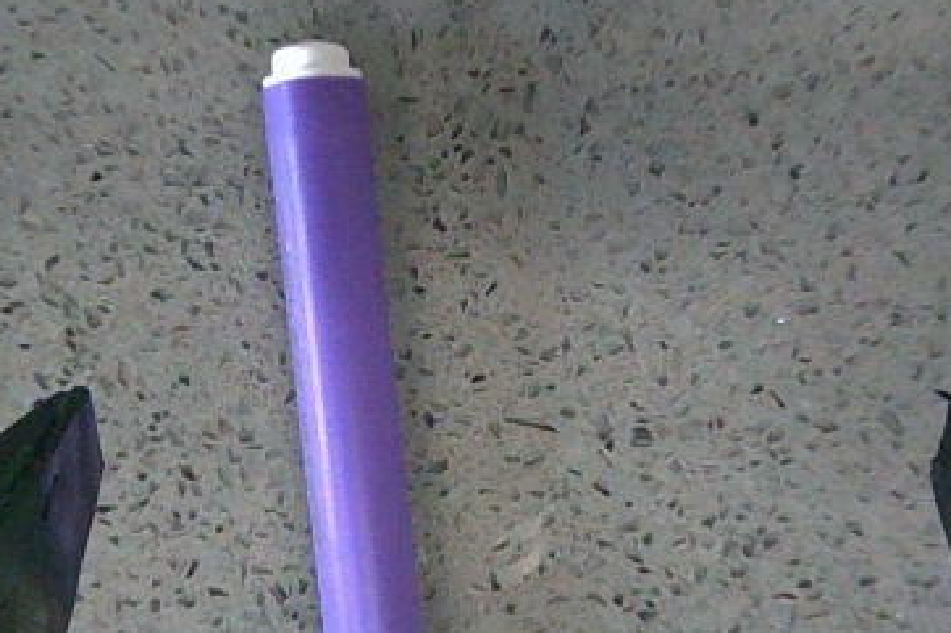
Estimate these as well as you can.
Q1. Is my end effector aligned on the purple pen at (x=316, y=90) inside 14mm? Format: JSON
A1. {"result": false}

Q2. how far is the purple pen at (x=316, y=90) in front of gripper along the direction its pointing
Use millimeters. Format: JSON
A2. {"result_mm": 63}

